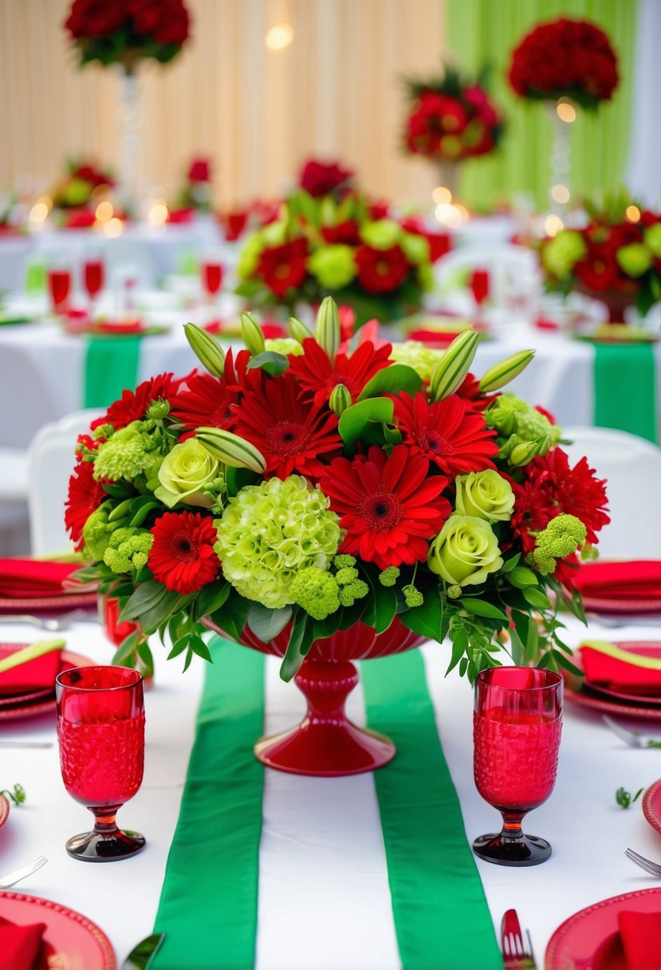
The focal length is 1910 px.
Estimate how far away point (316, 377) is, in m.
1.620
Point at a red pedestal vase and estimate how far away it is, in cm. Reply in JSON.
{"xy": [328, 702], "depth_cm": 174.6}
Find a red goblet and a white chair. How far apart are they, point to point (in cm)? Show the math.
Red goblet: pixel (516, 755), depth ≈ 150.5 cm
White chair: pixel (53, 479), depth ≈ 261.7 cm
Gap across the image ≈ 57.2 cm
Depth gap = 261.7 − 150.5 = 111.2 cm
Distance = √(gap across the image² + depth gap²) = √(57.2² + 111.2²) = 125.0 cm
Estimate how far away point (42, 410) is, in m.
3.819
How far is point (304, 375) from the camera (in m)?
1.613
